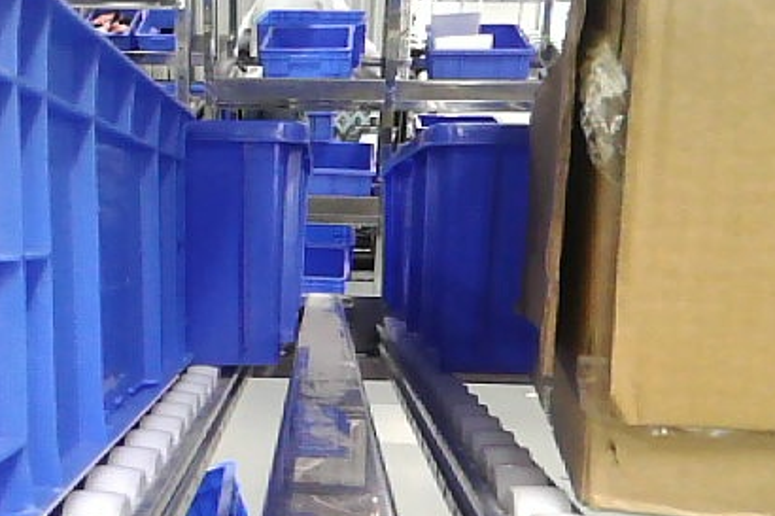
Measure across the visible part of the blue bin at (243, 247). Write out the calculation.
Physical size: about 16.7 cm
Edge pixels: (241, 364), (247, 122)
Size in pixels = sqrt((247 - 241)^2 + (364 - 122)^2) = 242 px
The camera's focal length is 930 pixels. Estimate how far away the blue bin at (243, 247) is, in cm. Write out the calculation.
Distance from the camera = focal length * physical size / size in pixels = 930 * 16.7 / 242 = 64.2 cm
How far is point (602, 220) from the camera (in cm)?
33.6
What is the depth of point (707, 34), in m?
0.31
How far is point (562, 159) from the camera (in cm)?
34.9
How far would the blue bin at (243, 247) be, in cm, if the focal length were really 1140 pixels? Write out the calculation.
Distance from the camera = focal length * physical size / size in pixels = 1140 * 16.7 / 242 = 78.7 cm
